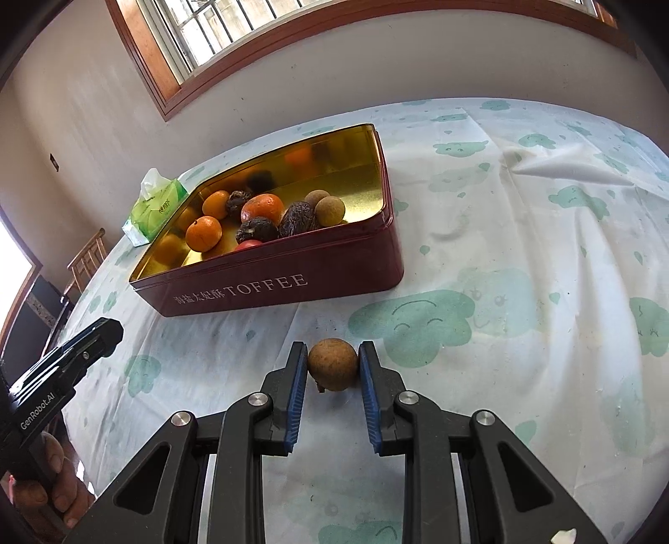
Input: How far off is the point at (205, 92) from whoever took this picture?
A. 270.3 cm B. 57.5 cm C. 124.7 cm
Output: B
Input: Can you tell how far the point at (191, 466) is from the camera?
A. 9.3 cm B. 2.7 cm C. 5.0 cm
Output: C
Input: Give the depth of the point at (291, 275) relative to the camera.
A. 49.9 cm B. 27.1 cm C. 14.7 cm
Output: C
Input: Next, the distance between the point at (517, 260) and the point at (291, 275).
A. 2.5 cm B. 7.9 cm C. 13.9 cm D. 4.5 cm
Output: C
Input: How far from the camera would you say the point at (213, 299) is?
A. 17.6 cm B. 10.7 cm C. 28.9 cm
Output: A
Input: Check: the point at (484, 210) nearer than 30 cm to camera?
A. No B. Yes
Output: B
